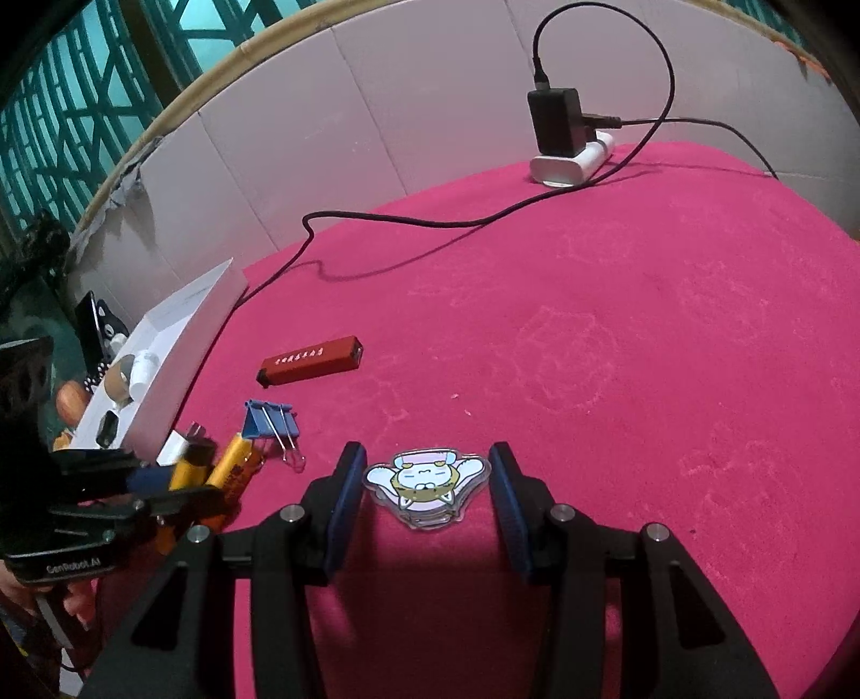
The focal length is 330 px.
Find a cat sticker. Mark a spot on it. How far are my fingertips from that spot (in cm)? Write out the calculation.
Where the fingertips would meet: pixel (429, 454), depth: about 12.9 cm
Cat sticker: pixel (428, 479), depth: about 10.8 cm
Ahead = object depth - fingertip depth = 10.8 - 12.9 = -2.1 cm
Right of the fingertips: about -0.1 cm
Down from the fingertips: about 0.3 cm
Distance = sqrt(ahead^2 + right^2 + down^2) = sqrt((-2.1)^2 + (-0.1)^2 + 0.3^2) = 2.1 cm
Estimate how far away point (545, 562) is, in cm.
6.7
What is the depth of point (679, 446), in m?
0.100
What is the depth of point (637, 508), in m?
0.093
